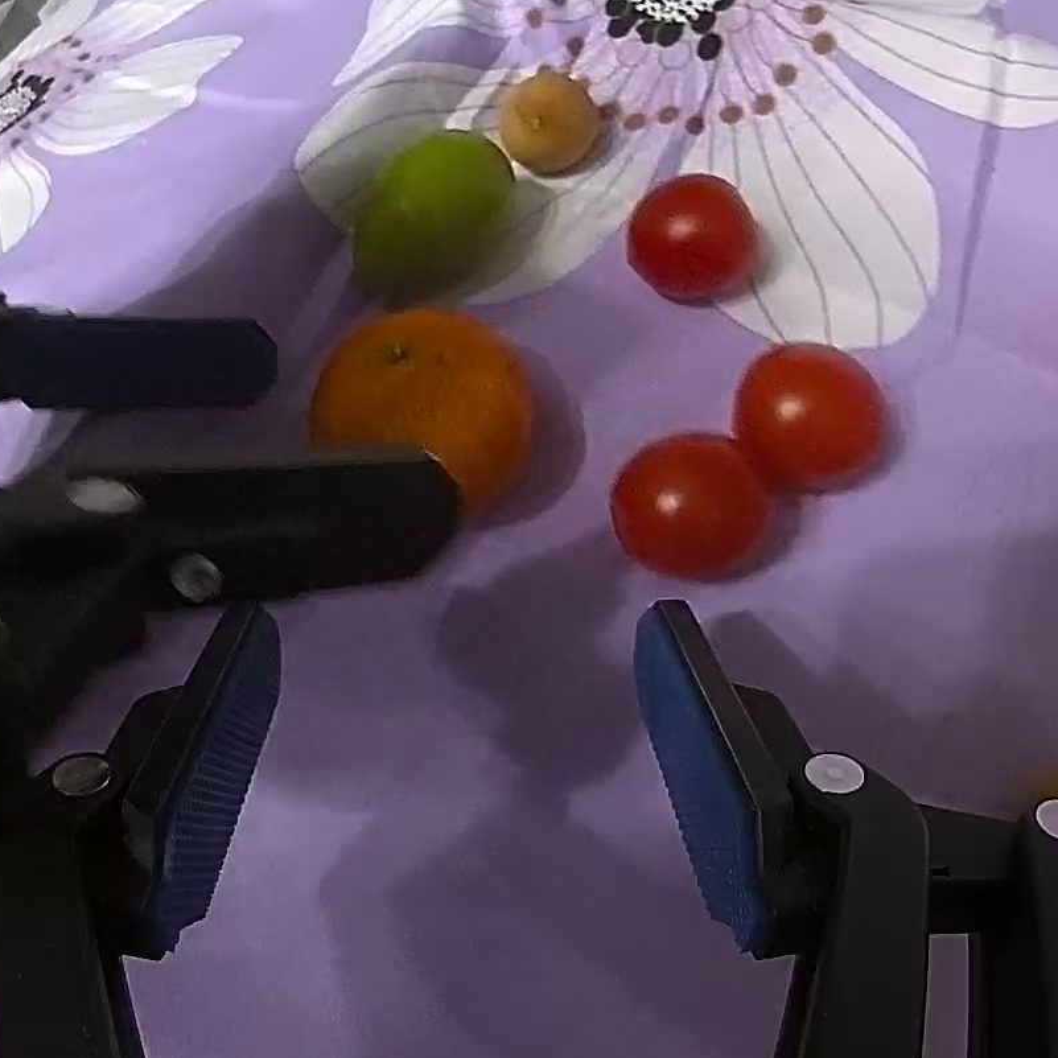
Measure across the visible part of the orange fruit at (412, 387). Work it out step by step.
True size ≈ 4.0 cm
Endpoints: (332, 351), (530, 440)
Size in pixels = √((530 − 332)² + (440 − 351)²) = 217 px
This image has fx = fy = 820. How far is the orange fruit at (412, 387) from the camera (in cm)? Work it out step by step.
Distance = focal length × true size / size in pixels = 820 × 4.0 / 217 = 15.1 cm
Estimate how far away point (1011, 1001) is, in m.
0.045
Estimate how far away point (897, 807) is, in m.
0.067
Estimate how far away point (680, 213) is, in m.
0.167
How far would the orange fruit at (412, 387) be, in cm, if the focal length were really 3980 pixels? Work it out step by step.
Distance = focal length × true size / size in pixels = 3980 × 4.0 / 217 = 73.4 cm
